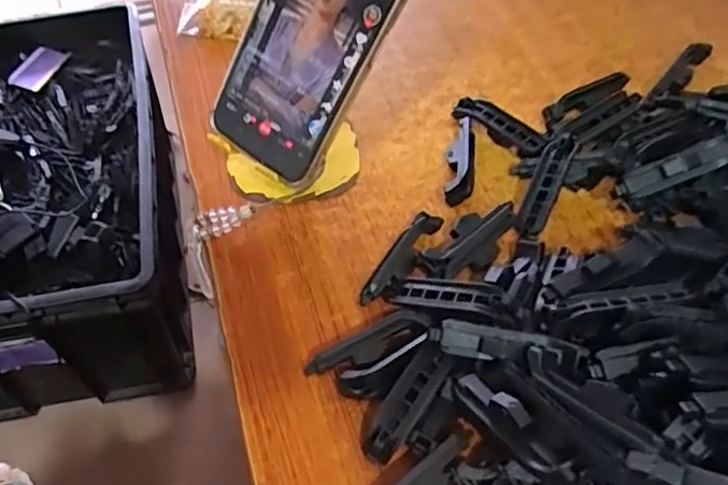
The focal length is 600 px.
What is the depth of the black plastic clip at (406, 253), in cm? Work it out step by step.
Opposite edges: (430, 214), (365, 304)
Actual size ≈ 6.7 cm
Size in pixels = √((430 - 365)² + (304 - 214)²) = 111 px
Depth = focal length × actual size / size in pixels = 600 × 6.7 / 111 = 36.2 cm
